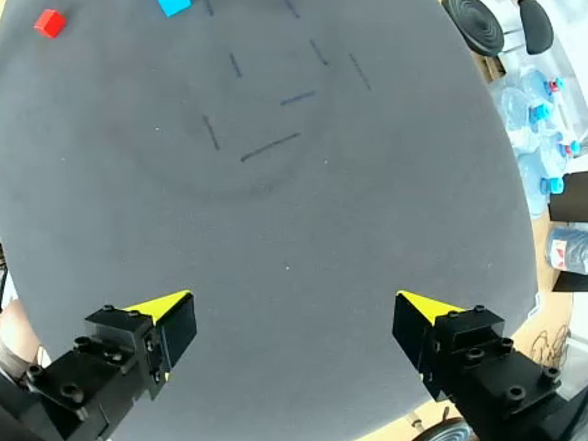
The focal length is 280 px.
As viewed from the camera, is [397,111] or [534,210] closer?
[397,111]

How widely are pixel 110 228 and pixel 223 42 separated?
8.57 inches

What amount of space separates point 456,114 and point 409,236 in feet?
0.499

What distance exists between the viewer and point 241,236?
245 millimetres

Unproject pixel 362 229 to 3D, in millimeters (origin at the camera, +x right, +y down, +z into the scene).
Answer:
(64, 9, 256)

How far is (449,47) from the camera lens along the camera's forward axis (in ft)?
0.831

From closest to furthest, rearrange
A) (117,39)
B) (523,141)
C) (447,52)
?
(117,39) < (447,52) < (523,141)

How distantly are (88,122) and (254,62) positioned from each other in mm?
190

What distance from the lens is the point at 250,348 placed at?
252mm

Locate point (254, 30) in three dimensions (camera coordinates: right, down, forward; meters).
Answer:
(-0.043, -0.193, 0.233)

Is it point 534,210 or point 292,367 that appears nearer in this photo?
point 292,367

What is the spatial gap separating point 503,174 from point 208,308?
369 millimetres

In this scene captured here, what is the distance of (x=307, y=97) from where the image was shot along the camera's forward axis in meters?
0.243

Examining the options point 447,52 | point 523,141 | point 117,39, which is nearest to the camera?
point 117,39

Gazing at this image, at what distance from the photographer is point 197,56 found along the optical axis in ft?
0.754

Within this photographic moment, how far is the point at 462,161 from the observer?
10.36 inches

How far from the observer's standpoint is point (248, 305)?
0.818 feet

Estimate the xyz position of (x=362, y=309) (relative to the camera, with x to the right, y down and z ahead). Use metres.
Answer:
(0.067, 0.090, 0.261)

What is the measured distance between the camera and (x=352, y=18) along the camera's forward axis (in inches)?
9.51

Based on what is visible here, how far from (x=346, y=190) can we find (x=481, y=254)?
0.617 feet

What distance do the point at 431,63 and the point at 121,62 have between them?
351 mm

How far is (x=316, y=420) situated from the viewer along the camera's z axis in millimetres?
264

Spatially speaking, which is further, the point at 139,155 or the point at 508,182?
the point at 508,182
